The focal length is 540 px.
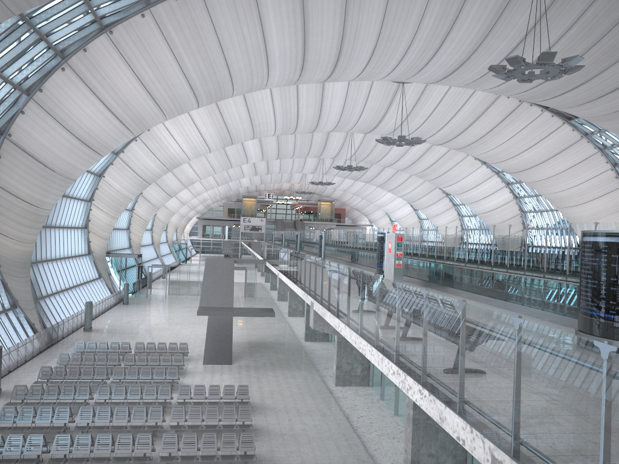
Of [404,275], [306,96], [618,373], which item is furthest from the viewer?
[306,96]

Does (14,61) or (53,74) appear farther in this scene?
(53,74)

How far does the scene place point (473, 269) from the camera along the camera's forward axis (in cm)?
1524

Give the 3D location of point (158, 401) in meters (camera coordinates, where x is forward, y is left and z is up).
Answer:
(20.53, 5.78, -6.49)

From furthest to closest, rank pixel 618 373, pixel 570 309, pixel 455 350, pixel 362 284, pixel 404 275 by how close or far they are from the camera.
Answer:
pixel 404 275 → pixel 570 309 → pixel 362 284 → pixel 455 350 → pixel 618 373

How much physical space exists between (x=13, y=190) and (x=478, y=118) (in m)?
36.6

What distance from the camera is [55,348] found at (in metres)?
28.5

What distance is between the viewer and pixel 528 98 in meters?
36.7

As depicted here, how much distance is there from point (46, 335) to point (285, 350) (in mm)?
12900

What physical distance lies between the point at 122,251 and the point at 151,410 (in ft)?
150

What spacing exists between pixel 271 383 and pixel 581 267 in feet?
56.6

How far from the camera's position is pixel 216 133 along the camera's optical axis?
1800 inches

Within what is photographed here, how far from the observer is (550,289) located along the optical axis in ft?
37.9

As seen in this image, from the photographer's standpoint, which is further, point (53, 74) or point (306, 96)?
point (306, 96)

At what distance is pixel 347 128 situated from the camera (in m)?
51.0

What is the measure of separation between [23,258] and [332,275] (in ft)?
78.4

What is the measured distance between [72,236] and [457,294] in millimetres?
34026

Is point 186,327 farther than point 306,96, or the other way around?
point 306,96

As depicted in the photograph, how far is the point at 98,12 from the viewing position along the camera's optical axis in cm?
2196

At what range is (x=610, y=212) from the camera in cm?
5127

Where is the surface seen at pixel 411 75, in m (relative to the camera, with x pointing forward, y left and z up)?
(33.76, -6.42, 9.84)

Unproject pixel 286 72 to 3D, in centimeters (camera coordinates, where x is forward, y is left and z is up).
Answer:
(3046, 129, 908)

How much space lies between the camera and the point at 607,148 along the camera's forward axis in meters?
46.4
